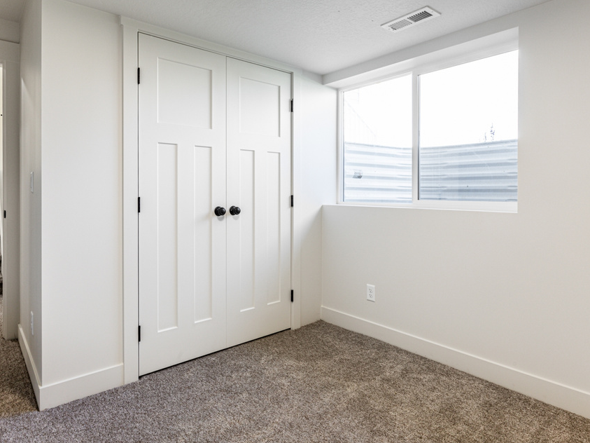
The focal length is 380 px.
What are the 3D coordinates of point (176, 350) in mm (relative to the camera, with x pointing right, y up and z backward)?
(-770, -830, -2442)

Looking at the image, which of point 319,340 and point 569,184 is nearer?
point 569,184

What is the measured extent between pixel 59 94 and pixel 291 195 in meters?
1.71

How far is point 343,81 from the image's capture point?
3.19m

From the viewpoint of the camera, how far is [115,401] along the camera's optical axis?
79.6 inches

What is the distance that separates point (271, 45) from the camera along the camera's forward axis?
260 cm

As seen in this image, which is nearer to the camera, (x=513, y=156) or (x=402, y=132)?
(x=513, y=156)

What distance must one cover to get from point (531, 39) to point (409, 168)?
42.2 inches

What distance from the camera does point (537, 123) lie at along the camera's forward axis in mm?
2112

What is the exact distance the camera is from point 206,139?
2.54 meters

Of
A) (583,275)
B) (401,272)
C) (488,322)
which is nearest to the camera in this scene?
(583,275)

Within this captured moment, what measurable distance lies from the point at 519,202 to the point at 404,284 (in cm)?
93

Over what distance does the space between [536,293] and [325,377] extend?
1277 mm

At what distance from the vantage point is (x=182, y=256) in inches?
96.7

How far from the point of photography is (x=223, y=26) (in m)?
2.29

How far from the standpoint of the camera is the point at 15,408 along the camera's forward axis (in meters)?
1.92

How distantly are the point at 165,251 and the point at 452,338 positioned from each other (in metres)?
1.92

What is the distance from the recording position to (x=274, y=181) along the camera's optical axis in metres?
2.98

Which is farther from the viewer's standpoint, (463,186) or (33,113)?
(463,186)

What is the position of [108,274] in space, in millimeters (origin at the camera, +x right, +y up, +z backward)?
(-1061, -301, -2144)

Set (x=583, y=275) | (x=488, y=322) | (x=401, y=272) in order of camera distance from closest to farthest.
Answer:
(x=583, y=275) → (x=488, y=322) → (x=401, y=272)

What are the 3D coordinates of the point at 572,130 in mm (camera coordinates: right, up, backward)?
(1407, 464, -1986)

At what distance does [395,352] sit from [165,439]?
5.38ft
